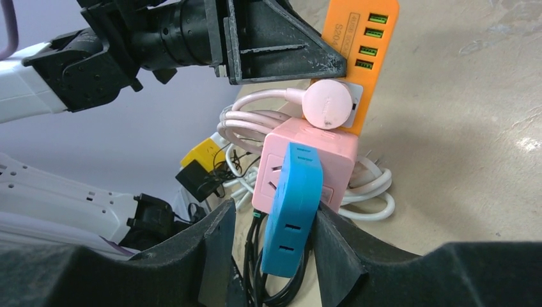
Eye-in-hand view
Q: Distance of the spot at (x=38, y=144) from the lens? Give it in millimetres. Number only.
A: 612
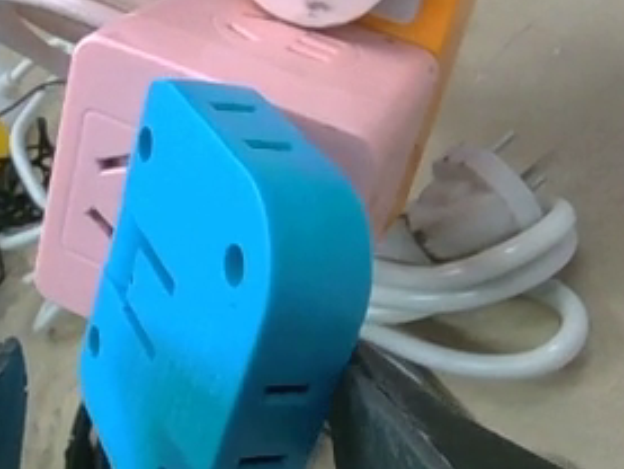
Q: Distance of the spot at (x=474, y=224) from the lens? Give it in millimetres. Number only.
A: 267
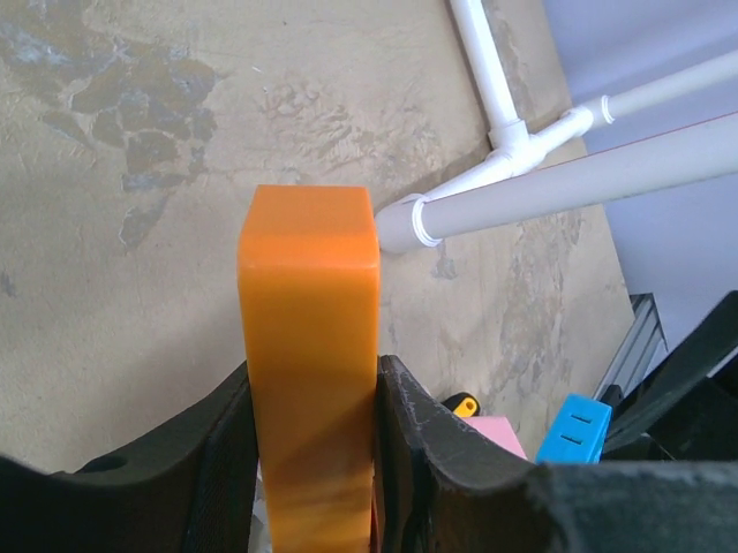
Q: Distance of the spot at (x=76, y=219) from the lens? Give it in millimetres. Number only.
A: 224
